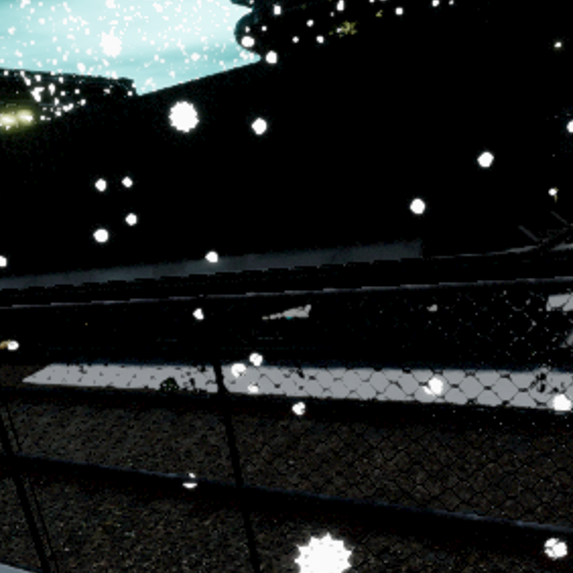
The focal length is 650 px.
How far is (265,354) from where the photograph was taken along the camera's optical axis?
10.4 metres

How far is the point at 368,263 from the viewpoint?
339 inches

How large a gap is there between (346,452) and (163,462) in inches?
77.0

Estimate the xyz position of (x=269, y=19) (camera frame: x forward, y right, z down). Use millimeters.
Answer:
(27526, -542, -9678)

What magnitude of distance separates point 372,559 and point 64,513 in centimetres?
311

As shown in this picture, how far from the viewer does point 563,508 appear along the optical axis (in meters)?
4.45

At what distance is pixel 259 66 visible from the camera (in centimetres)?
922

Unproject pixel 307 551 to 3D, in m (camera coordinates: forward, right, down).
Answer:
(1.69, 0.06, 0.74)

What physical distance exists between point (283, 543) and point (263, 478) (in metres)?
1.29

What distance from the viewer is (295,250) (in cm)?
937

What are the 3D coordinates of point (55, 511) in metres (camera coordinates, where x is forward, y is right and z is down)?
(5.85, -2.14, 2.12)

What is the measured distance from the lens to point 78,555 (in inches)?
199

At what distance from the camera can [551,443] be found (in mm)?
5577

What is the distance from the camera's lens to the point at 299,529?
4.72 metres

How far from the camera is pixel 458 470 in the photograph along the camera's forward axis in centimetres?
536
